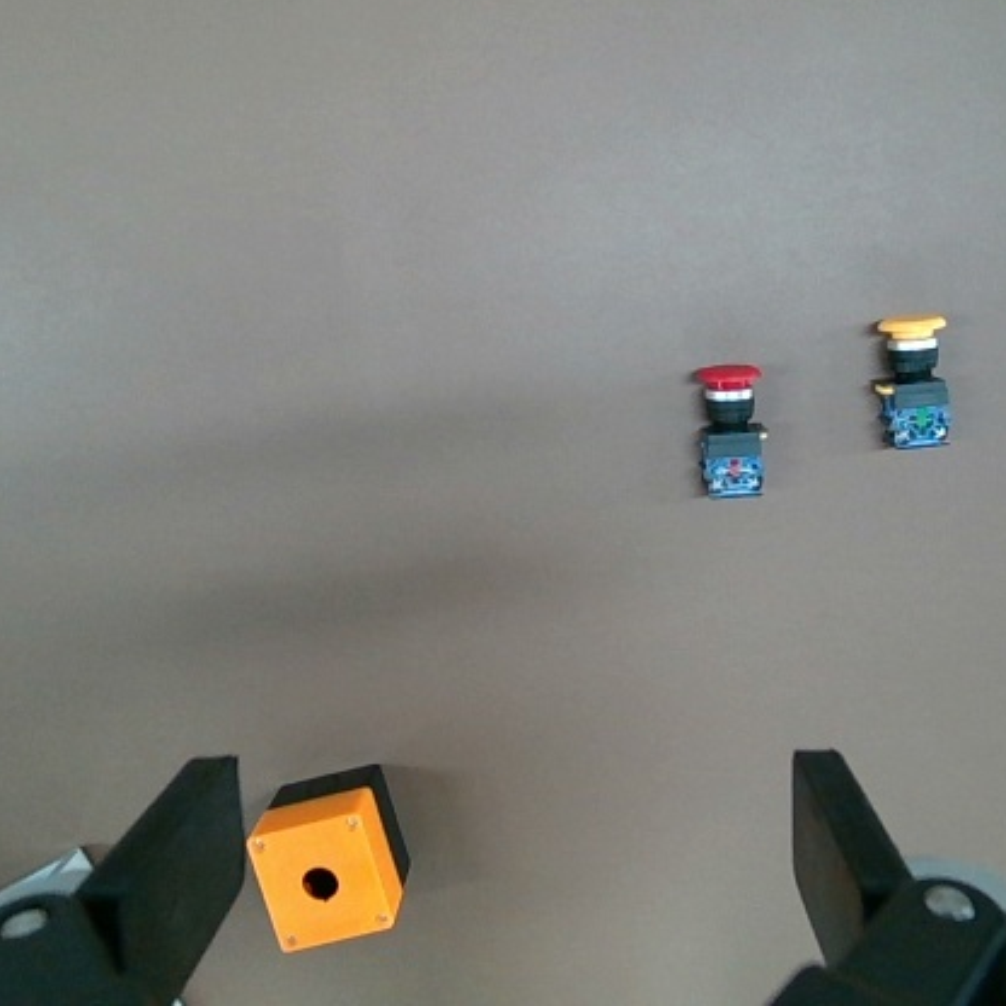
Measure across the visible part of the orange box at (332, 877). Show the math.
Physical span ≈ 9.5 cm
Endpoints: (310, 781), (347, 937)
Span in pixels = √((347 − 310)² + (937 − 781)²) = 160 px
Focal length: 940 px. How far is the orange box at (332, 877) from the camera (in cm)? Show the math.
Depth = focal length × physical span / span in pixels = 940 × 9.5 / 160 = 55.8 cm
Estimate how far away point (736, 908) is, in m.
0.628
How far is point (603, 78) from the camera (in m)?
0.552
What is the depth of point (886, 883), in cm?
11.3
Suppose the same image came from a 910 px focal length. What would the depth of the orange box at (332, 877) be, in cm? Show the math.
Depth = focal length × physical span / span in pixels = 910 × 9.5 / 160 = 54.0 cm
